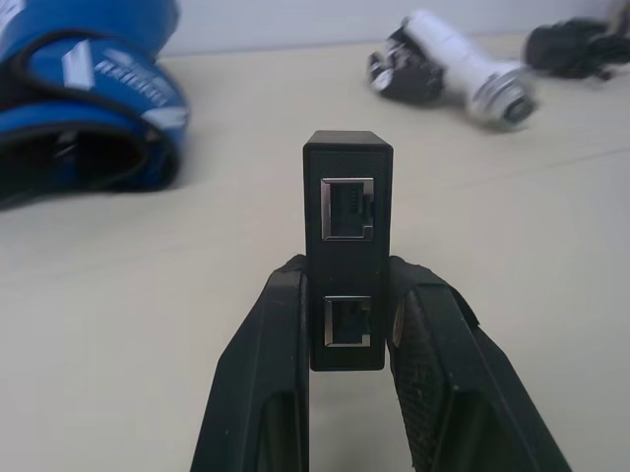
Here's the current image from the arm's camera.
Q: The spot at pixel 336,315 is how far from the camera?
A: 8.8cm
Q: The box at 346,211 is how far from the camera?
A: 8.4cm
Q: The spot at pixel 317,307 is how far from the camera?
A: 8.9cm
Q: The spot at pixel 411,69 is how far from the camera?
A: 35.3cm
Q: The spot at pixel 97,44 is how far from the camera?
A: 22.4cm
Q: The spot at pixel 136,88 is how far from the camera?
A: 22.2cm
Q: the depth at the spot at pixel 417,98?
A: 39.8cm
